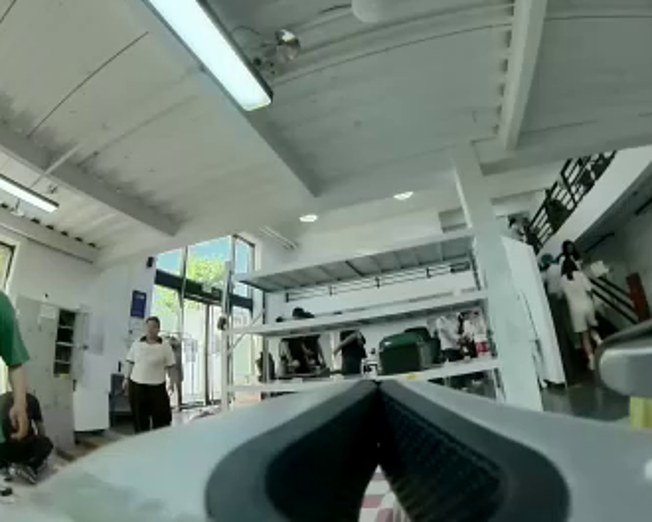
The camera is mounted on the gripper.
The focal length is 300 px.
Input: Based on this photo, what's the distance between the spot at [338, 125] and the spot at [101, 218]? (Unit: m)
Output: 3.20
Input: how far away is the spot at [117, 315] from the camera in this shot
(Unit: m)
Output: 4.37
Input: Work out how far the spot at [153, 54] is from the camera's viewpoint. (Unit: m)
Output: 1.44
